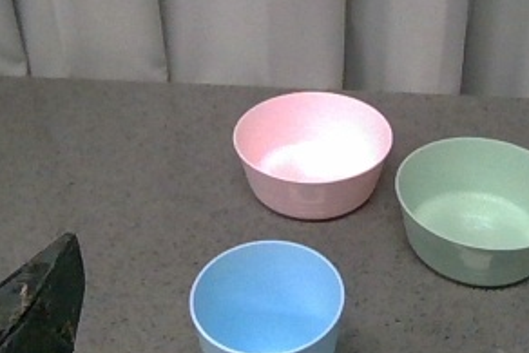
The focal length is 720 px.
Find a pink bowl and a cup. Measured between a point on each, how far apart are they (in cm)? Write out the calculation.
Pink bowl: at (310, 147), depth: about 60.6 cm
Cup: at (265, 301), depth: about 41.0 cm
Gap across the image: about 7.8 cm
Depth gap = 60.6 - 41.0 = 19.6 cm
Total distance = sqrt(gap across the image^2 + depth gap^2) = sqrt(7.8^2 + 19.6^2) = 21.1 cm
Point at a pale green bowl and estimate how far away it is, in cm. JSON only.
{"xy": [488, 209], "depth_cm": 53.7}
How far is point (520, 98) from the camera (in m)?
0.689
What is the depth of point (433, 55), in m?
0.678
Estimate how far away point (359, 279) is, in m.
0.485
